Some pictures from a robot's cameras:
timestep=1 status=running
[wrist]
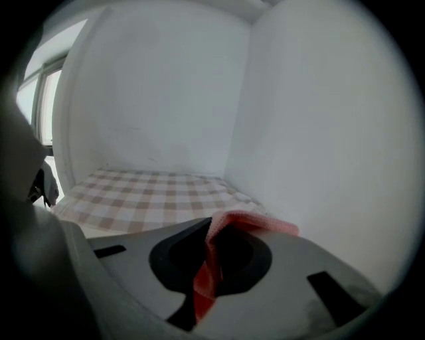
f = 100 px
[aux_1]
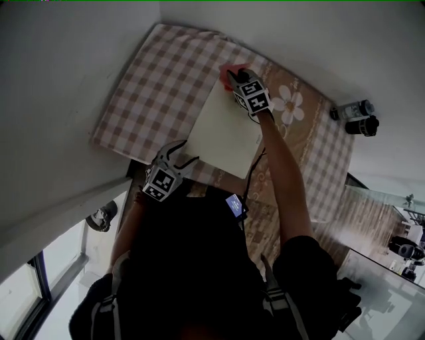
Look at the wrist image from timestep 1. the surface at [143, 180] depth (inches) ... 14
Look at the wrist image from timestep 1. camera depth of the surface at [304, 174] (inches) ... 8
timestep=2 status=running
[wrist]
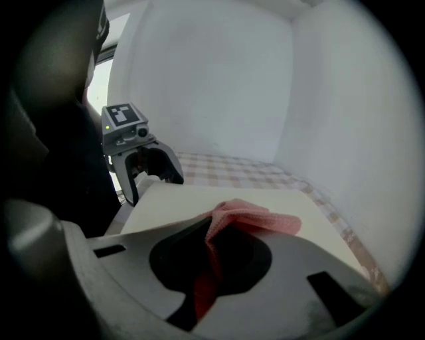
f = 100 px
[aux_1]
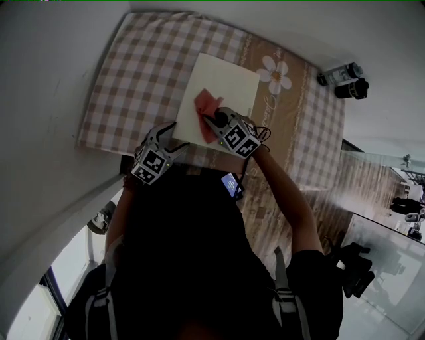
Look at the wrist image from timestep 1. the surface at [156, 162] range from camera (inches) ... 18
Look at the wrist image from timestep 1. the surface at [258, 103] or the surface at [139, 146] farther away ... surface at [139, 146]
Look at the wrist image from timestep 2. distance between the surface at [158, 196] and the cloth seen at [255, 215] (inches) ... 6
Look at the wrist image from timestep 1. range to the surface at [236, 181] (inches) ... 19
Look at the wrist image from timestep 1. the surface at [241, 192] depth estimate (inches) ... 17
